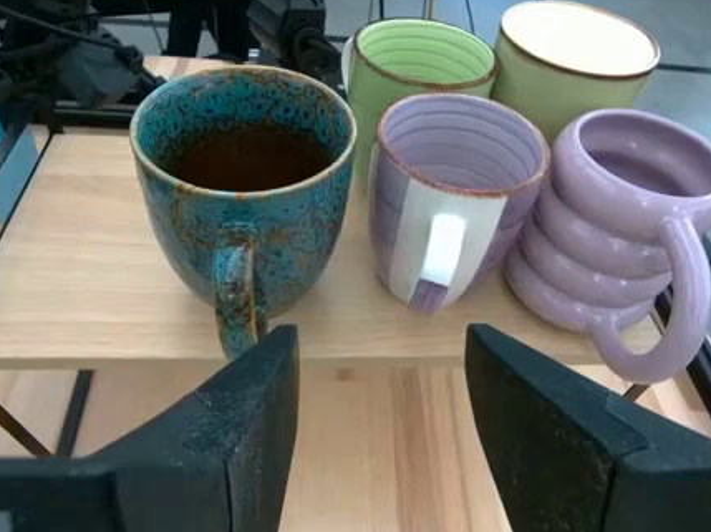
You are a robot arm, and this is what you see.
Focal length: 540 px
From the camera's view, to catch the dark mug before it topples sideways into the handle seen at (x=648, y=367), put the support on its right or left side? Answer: right
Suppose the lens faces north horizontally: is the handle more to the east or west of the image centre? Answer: east
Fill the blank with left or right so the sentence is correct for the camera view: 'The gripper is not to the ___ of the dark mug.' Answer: left
